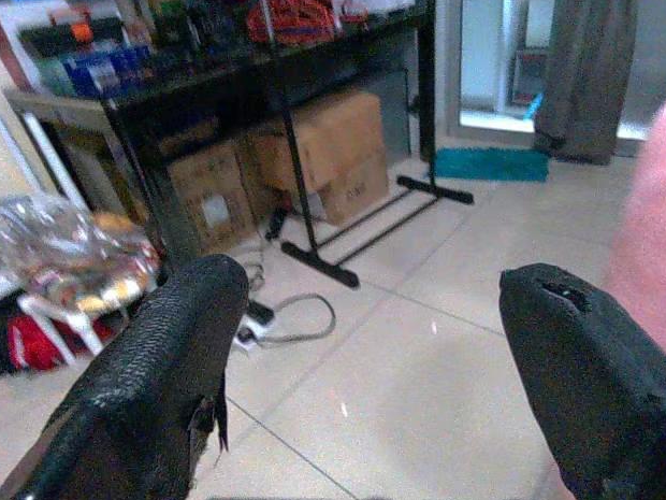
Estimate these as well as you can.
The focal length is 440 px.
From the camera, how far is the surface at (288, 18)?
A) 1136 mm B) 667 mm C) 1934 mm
A
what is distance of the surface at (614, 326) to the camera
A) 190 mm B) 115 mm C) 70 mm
C
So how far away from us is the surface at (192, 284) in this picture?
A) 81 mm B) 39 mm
A
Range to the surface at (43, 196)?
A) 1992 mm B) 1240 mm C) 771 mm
B
